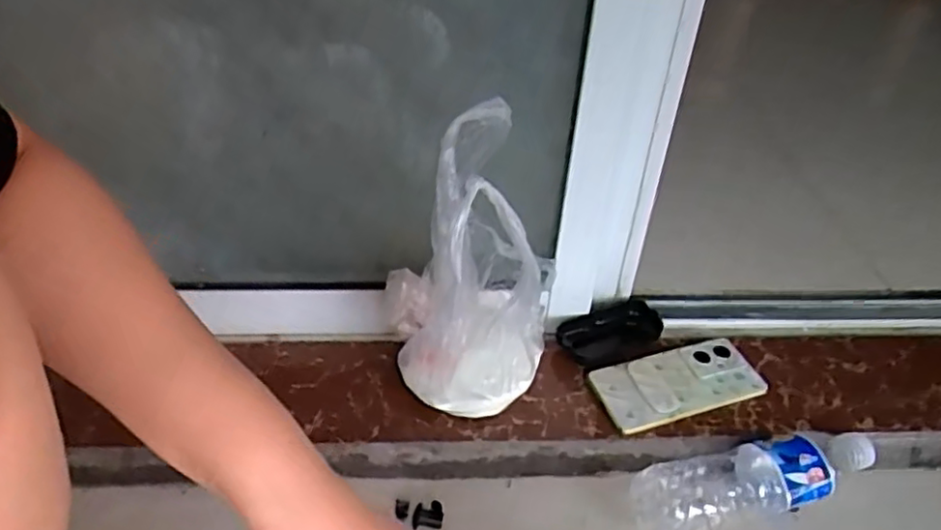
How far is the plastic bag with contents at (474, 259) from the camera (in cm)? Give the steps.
Edges: (486, 100), (486, 417)
Physical size across the line of sight ≈ 27.3 cm
Size in the image = 417 - 100 = 317 px
Focal length ≈ 660 px
Distance from the camera = focal length × physical size / size in the image = 660 × 27.3 / 317 = 56.8 cm
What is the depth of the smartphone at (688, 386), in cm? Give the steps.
Edges: (603, 406), (750, 363)
Physical size across the line of sight ≈ 14.9 cm
Size in the image = √((750 - 603)² + (406 - 363)²) = 153 px
Distance from the camera = focal length × physical size / size in the image = 660 × 14.9 / 153 = 64.3 cm
